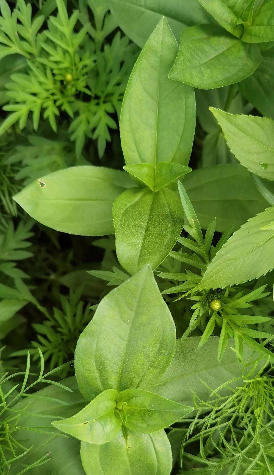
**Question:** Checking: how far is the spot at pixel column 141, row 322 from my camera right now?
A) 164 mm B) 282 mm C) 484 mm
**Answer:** B) 282 mm

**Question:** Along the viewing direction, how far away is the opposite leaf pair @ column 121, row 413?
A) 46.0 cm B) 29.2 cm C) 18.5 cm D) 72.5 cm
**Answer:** B) 29.2 cm

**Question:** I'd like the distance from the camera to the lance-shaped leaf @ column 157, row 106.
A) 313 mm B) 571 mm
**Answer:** A) 313 mm

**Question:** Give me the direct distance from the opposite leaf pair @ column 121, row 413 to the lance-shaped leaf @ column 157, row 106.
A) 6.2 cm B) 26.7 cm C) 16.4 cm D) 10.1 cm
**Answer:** C) 16.4 cm

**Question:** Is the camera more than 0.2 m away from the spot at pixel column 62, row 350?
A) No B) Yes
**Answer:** B) Yes

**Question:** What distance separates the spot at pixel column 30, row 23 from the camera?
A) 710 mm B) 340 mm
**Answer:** B) 340 mm

